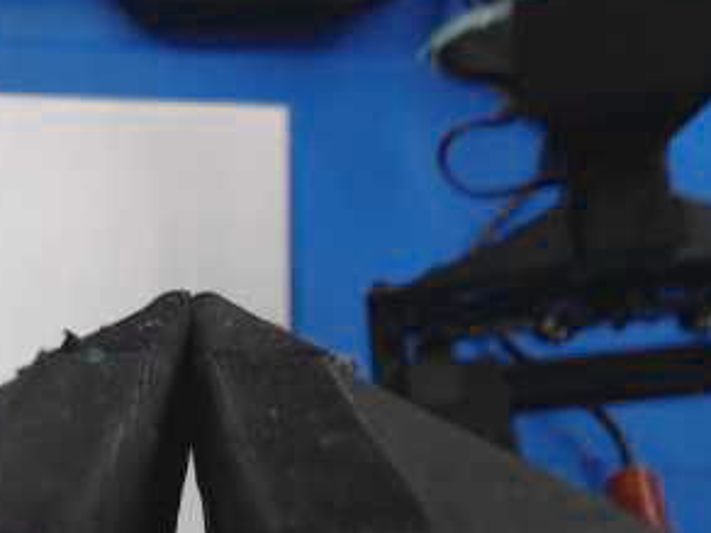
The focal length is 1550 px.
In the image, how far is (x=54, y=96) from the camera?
622mm

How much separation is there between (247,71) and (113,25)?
0.067 m

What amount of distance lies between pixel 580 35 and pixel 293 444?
315mm

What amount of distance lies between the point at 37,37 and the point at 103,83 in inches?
1.84

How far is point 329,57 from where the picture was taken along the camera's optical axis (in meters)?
0.675

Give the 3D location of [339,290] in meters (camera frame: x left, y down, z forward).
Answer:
(0.006, 0.008, 0.542)

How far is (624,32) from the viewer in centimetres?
38.1

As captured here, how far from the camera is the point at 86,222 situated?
1.751 ft

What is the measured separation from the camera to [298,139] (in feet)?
2.031

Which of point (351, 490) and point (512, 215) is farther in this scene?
point (512, 215)

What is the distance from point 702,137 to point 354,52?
14.9 cm

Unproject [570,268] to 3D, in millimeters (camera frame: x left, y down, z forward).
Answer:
(-51, 1, 376)

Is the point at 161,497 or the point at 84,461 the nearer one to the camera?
the point at 84,461

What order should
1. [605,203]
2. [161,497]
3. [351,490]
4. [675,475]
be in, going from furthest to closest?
[675,475] > [605,203] > [161,497] > [351,490]

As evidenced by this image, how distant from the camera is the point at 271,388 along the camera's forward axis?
0.091 meters

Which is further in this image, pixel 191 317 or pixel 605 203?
pixel 605 203

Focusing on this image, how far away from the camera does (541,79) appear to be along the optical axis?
376 mm

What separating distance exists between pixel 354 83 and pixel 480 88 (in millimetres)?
53

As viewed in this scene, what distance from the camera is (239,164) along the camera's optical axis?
0.578 meters

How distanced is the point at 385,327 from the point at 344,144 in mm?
248

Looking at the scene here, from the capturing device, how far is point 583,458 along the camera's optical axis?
0.493 meters

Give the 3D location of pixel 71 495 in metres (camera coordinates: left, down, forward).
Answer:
(0.012, 0.010, 0.066)

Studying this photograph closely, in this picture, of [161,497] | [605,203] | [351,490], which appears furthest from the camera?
[605,203]
